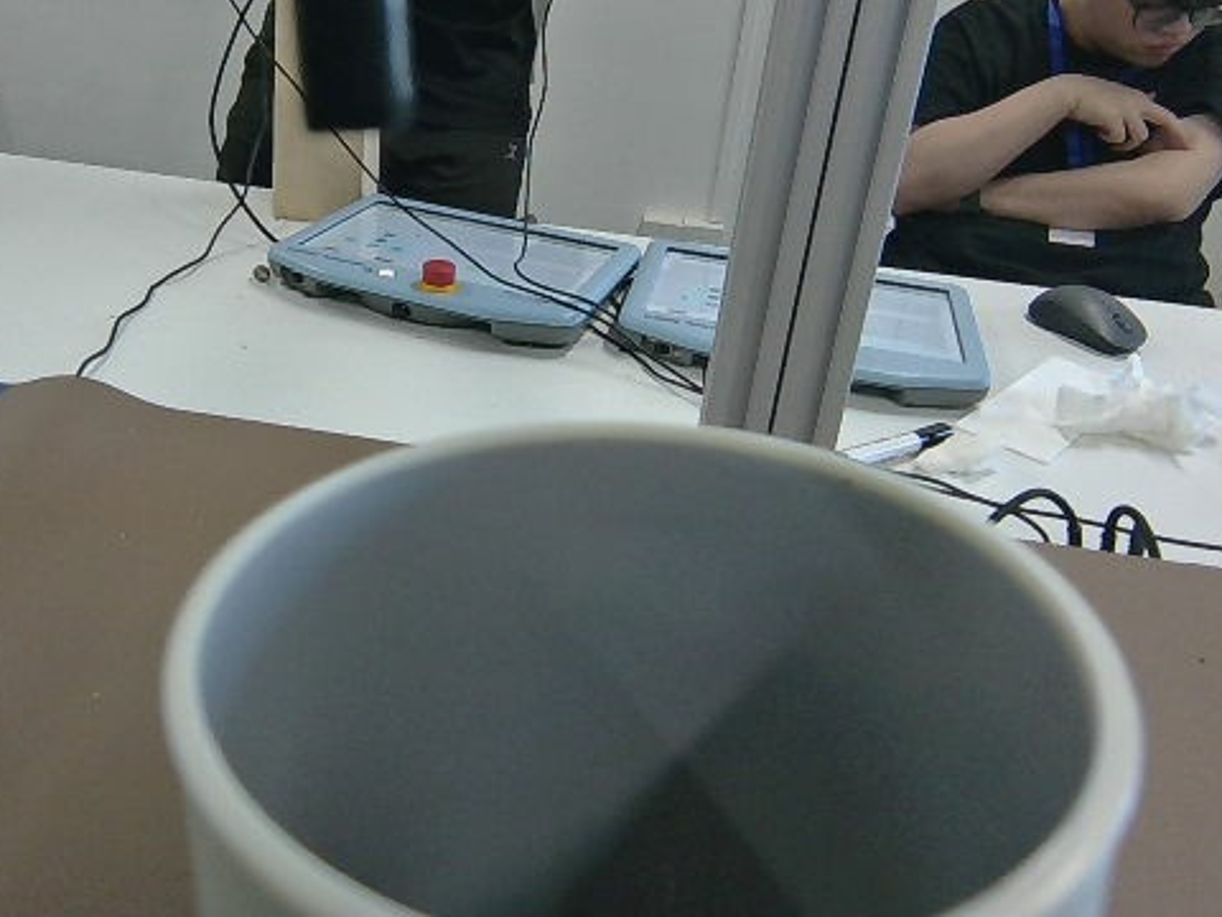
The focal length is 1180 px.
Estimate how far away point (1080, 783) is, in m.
0.108
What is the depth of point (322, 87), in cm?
26.8
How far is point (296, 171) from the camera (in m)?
1.201
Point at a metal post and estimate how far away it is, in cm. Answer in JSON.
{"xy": [854, 52], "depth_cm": 47.4}
